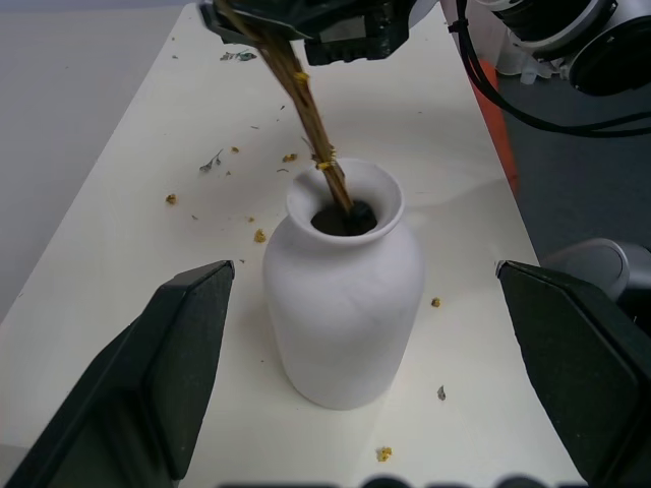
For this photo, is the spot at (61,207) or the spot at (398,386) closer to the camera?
The spot at (398,386).
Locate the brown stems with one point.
(310,122)
